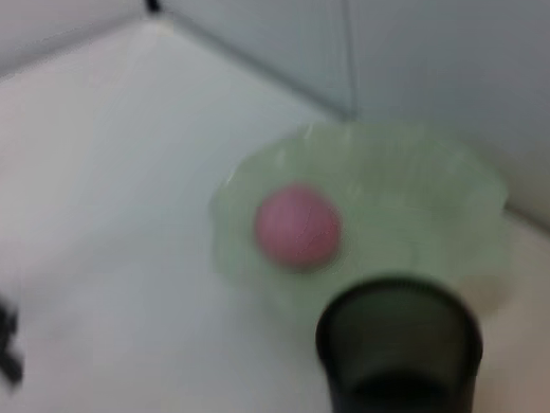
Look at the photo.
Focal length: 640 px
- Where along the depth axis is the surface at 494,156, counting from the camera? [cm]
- Roughly 49.6 cm.
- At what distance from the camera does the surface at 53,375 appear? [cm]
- Roughly 45.9 cm.
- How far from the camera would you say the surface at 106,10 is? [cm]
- I'd say 84.9 cm.
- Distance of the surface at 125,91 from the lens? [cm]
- Somewhere near 74.0 cm.
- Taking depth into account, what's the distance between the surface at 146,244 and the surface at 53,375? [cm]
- 13.1 cm or so.
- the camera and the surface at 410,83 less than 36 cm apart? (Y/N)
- N
